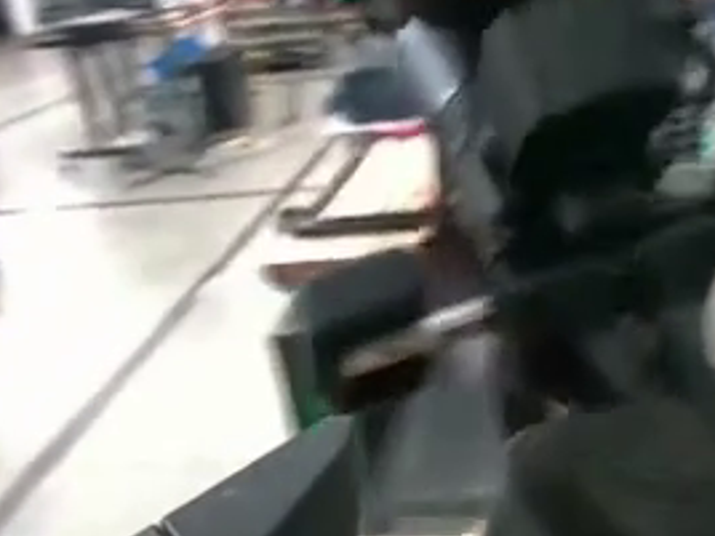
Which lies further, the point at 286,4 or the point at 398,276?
the point at 286,4

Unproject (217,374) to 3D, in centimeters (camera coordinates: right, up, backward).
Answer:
(-47.6, -37.9, -311.9)

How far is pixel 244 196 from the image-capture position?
4.979 m

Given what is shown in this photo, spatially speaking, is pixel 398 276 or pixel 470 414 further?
pixel 470 414

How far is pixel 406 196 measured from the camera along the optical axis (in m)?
1.945

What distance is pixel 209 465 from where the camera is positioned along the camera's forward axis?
2610 millimetres

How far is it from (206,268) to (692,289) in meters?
3.925

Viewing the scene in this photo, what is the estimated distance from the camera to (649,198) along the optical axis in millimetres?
260

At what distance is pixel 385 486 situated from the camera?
2.040m

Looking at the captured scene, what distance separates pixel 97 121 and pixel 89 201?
0.810m

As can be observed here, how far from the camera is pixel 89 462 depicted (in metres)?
2.751

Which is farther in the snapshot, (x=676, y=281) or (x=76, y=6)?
(x=76, y=6)

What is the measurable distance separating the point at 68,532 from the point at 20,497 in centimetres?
27.9

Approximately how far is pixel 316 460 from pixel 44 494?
276.2 centimetres

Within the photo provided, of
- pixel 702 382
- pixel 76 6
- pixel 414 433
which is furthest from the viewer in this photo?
pixel 76 6

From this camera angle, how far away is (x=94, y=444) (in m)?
2.845

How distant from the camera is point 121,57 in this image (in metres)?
5.734

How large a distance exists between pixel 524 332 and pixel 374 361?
0.148ft

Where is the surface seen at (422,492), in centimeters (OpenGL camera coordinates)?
(15.7, -52.9, -201.0)

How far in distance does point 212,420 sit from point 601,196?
2.697m

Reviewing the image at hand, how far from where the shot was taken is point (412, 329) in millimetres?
252

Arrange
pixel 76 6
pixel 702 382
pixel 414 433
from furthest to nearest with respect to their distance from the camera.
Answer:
pixel 76 6, pixel 414 433, pixel 702 382

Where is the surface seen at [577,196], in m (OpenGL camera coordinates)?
(0.068, 0.022, -0.260)
